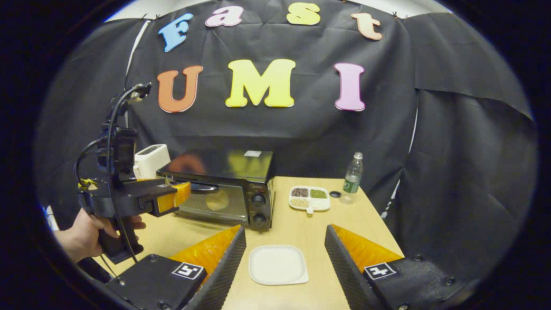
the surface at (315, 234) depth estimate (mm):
445
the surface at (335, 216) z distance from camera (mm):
510
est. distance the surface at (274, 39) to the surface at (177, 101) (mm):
643
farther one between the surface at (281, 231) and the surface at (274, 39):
surface at (274, 39)
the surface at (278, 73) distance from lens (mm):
764
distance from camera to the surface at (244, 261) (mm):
354
